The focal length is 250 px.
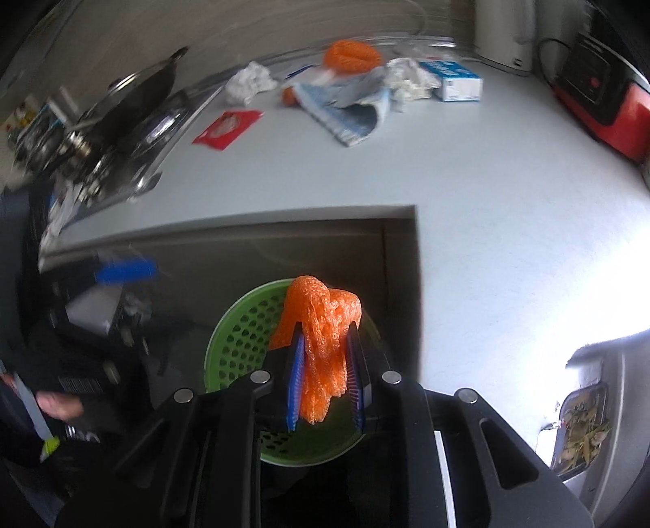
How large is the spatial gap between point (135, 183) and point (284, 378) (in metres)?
0.475

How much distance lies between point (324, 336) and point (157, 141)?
23.35 inches

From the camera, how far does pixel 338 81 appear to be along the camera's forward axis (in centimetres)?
34.5

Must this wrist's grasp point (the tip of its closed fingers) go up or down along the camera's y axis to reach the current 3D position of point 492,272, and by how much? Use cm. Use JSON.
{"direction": "up", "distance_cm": 3.3}

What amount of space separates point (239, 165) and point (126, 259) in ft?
1.246

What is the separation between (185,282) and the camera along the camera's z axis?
50.8cm

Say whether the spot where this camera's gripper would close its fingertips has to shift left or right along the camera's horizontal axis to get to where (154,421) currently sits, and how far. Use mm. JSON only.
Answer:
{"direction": "left", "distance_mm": 51}

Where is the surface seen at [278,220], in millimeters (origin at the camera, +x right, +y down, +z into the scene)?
(-43, -45, 233)

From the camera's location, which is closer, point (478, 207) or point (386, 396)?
point (386, 396)

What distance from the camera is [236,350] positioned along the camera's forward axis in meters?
0.396

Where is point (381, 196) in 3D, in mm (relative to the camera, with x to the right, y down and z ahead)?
(48, -60, 201)

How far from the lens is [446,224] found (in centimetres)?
17.5

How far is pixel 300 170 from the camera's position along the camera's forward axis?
242 mm

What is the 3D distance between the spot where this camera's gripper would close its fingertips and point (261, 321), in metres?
0.316

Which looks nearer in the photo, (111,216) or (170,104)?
(111,216)

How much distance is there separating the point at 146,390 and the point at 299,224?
1467 millimetres

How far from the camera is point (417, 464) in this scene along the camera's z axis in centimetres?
4.0

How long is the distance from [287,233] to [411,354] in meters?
0.183

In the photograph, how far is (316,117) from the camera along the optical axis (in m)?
0.292

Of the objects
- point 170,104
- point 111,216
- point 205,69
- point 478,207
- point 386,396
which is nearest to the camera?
point 386,396

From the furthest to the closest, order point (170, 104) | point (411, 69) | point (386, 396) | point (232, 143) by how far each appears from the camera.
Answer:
point (170, 104) > point (232, 143) > point (411, 69) > point (386, 396)

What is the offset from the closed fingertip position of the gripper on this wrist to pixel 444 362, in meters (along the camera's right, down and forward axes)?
(0.073, 0.022, 0.003)

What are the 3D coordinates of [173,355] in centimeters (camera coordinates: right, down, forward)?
(-82.0, 48.0, 113.0)

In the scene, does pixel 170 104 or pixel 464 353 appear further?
pixel 170 104

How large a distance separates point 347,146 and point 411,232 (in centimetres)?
12.3

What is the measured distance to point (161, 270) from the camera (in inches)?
18.20

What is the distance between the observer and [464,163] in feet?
0.655
